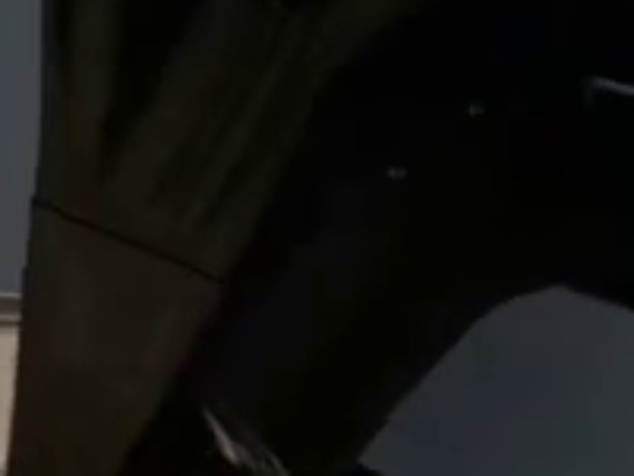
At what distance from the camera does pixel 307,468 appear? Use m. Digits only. 0.123
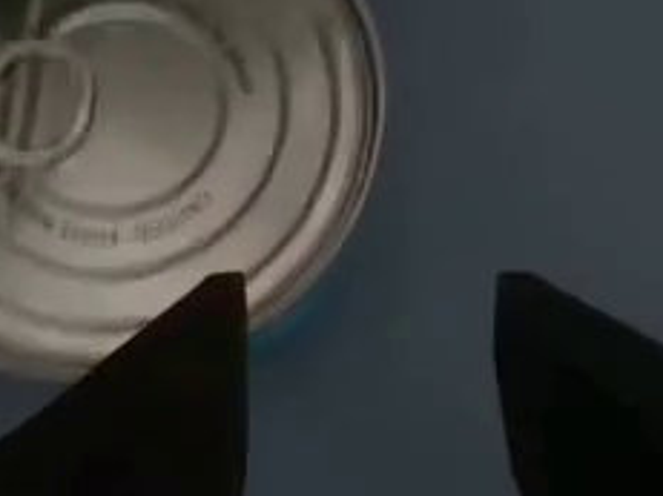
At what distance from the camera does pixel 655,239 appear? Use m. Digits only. 0.170
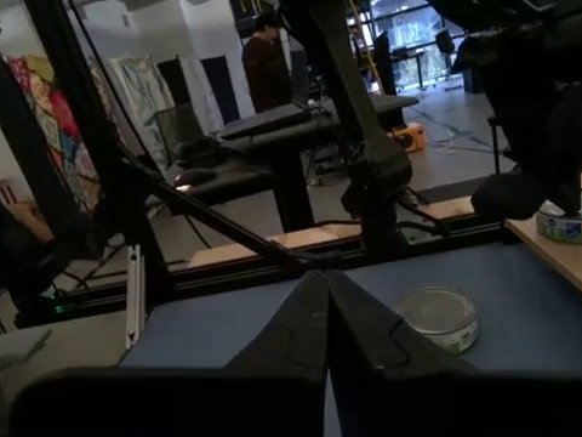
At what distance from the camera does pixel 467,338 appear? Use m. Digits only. 0.381
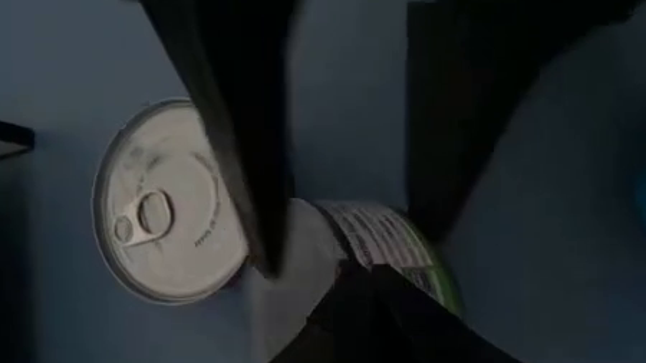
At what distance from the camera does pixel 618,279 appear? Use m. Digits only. 0.158
